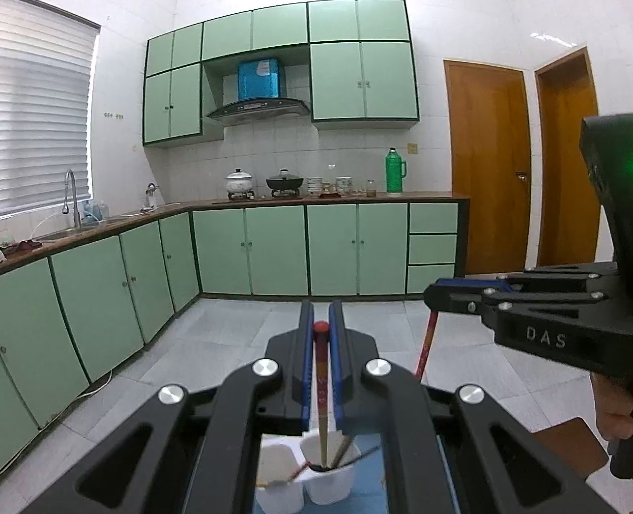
Measured from the camera, the point at x=542, y=345 is 9 centimeters away.
By my estimate, the point at x=218, y=98 is 243 centimeters from the camera.
Between the point at x=177, y=356 and the point at x=511, y=377, the one that lies farther from the camera is the point at x=177, y=356.
The distance between the lens and the point at x=69, y=144 is 144 centimeters.
